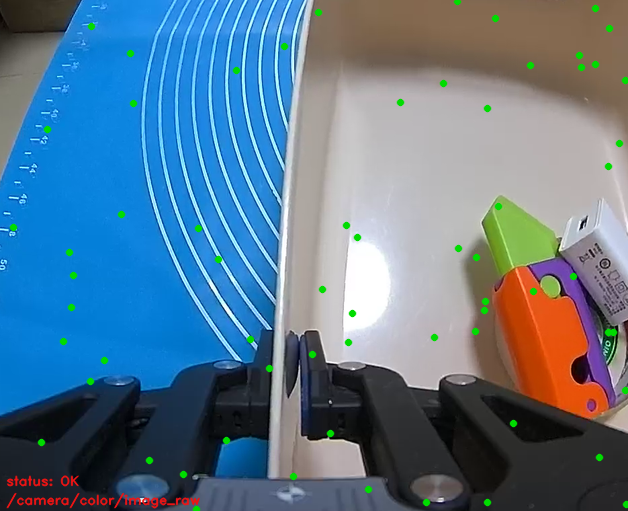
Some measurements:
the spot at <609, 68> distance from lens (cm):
26
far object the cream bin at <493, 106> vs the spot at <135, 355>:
cream bin at <493, 106>
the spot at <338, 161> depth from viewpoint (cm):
25
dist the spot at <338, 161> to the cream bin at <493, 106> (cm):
11
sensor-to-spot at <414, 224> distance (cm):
25
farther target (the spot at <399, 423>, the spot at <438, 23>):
spot at <438, 23>
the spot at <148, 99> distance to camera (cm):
27
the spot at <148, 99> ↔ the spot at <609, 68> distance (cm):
28
